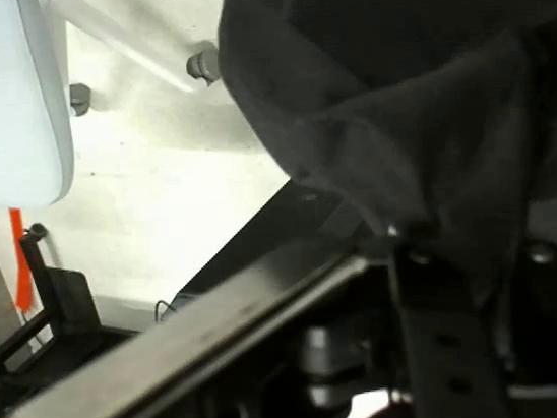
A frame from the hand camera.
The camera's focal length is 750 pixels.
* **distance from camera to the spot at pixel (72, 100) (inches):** 65
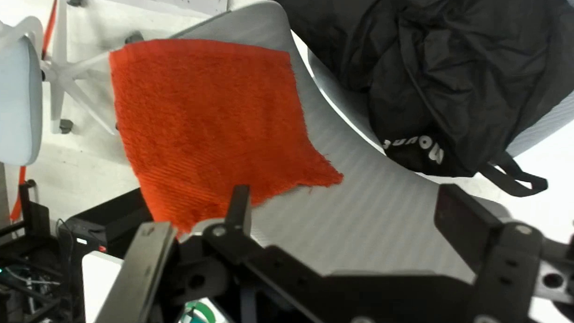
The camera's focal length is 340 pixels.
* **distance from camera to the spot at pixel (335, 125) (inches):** 21
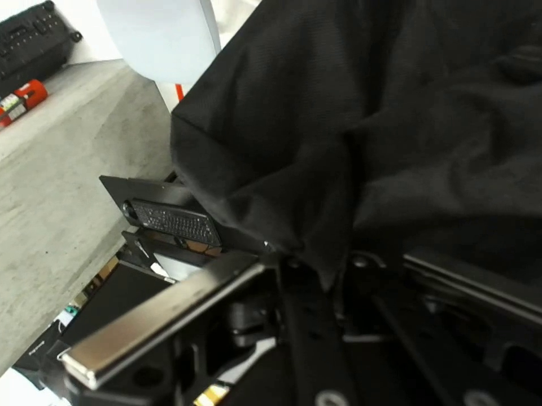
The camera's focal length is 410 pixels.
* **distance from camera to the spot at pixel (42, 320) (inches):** 71
